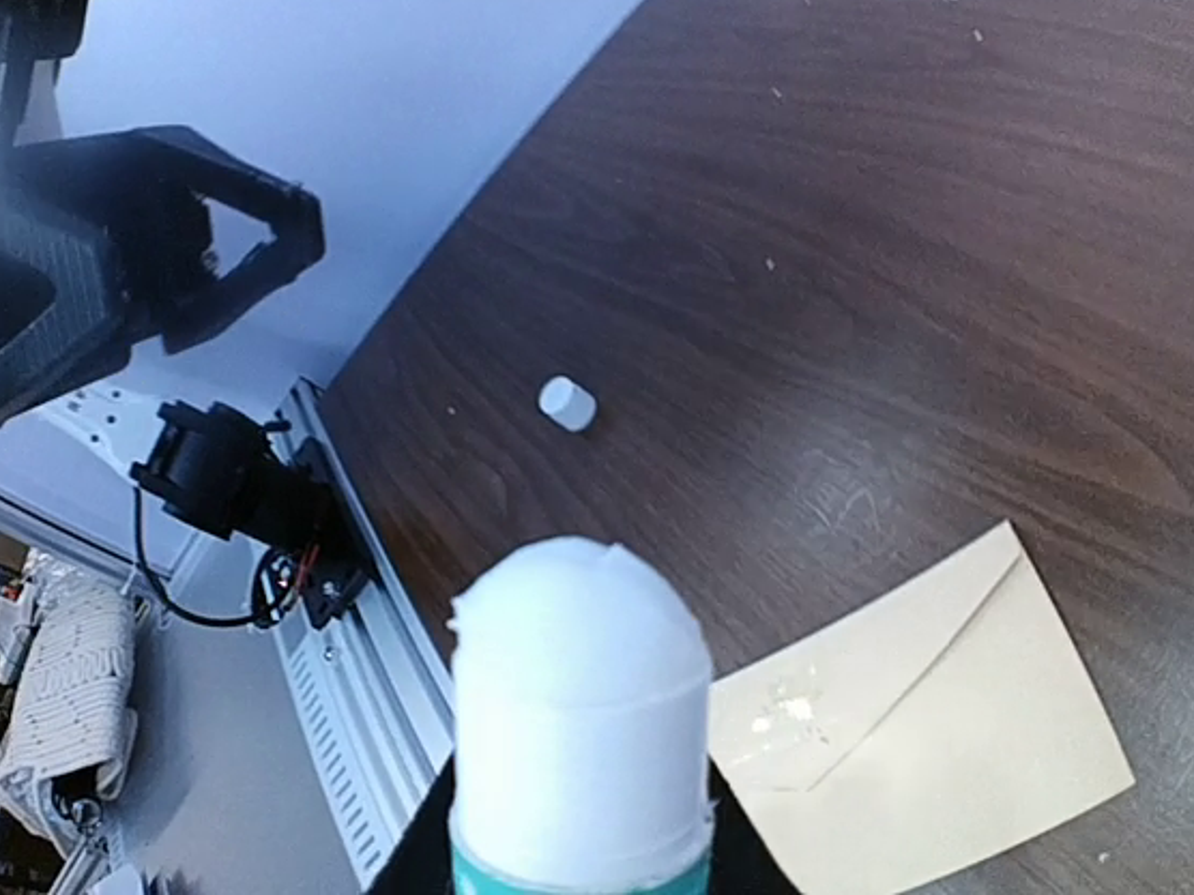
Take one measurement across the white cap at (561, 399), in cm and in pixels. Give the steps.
Actual span ≈ 3.3 cm
Edge pixels: (545, 387), (592, 422)
Apparent span = √((592 - 545)² + (422 - 387)²) = 59 px
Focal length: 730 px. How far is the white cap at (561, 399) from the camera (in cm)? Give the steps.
Distance = focal length · actual span / apparent span = 730 · 3.3 / 59 = 40.8 cm
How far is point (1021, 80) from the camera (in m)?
0.323
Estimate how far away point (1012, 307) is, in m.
0.276
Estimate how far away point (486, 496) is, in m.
0.441
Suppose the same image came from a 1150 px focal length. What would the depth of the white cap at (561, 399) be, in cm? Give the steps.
Distance = focal length · actual span / apparent span = 1150 · 3.3 / 59 = 64.3 cm
